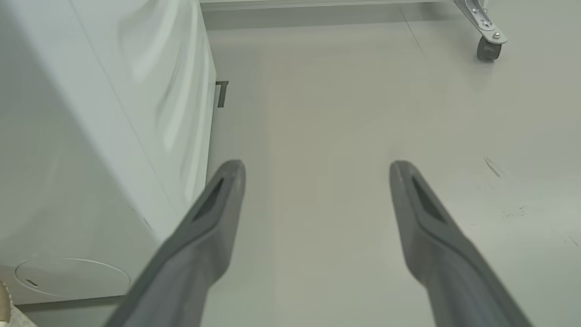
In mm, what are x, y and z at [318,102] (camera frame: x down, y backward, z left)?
(-123, -727, -54)

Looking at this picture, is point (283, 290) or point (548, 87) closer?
point (283, 290)

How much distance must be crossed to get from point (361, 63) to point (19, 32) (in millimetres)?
696

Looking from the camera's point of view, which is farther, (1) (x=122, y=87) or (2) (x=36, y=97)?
(1) (x=122, y=87)

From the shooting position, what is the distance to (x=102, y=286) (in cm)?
42.0

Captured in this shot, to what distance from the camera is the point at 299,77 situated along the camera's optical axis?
786mm

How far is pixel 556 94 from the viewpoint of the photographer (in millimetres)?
708

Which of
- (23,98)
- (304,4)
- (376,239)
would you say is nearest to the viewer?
(23,98)

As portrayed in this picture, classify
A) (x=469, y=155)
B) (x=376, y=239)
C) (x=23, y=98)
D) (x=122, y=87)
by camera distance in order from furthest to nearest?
(x=469, y=155) → (x=376, y=239) → (x=122, y=87) → (x=23, y=98)

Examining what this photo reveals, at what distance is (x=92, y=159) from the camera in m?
0.272

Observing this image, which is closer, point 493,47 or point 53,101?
point 53,101

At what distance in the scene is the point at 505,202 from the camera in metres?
0.546

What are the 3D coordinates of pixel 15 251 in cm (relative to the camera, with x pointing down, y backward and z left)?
(8.3, -34.8, 26.0)

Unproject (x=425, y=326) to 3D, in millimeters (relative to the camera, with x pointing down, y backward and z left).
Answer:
(195, -431, -161)

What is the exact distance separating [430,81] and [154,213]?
0.618 metres

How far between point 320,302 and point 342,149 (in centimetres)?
27.4

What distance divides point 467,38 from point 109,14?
817 millimetres

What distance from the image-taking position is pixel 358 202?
0.560 metres

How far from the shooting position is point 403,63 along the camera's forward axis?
31.47 inches

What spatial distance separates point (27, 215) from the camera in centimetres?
31.2

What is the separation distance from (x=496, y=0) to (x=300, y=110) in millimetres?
708

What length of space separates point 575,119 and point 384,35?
442 mm

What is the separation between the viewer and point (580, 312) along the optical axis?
0.430 metres
